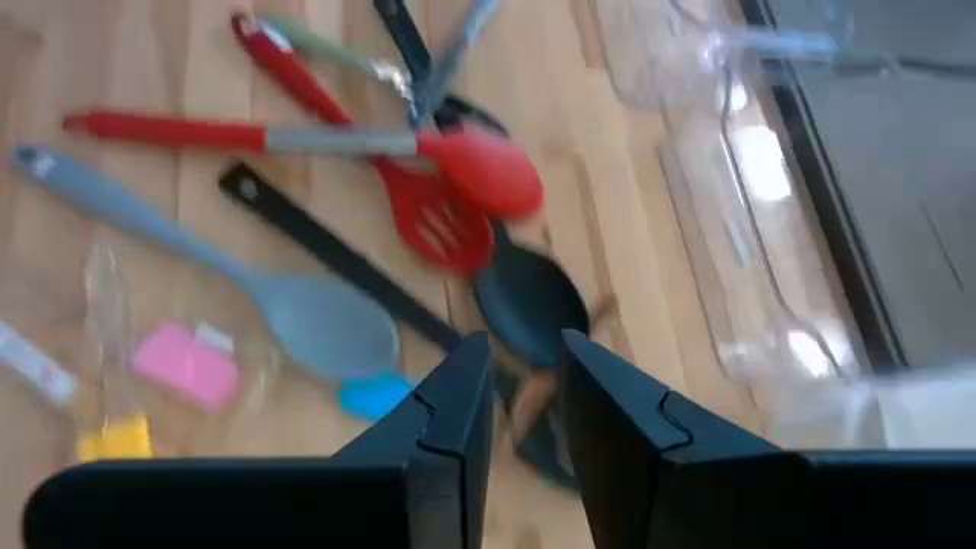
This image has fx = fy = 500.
<question>If we want the pink scraper located at <183, 363> and the blue scraper located at <374, 397> less likely to touch, which way should the blue scraper located at <374, 397> be nudged sideways in the picture, right or left?</question>
<answer>right</answer>
<question>After the pink scraper located at <183, 363> and the red spoon located at <488, 168> trade places, the pink scraper located at <183, 363> ends up on which side of where it started in the image, left or right?</question>
<answer>right</answer>
<question>Would moving the black spoon located at <526, 298> a bit to the right, as the camera sees it, bring it sideways closer to the blue scraper located at <374, 397>?</question>
<answer>no</answer>
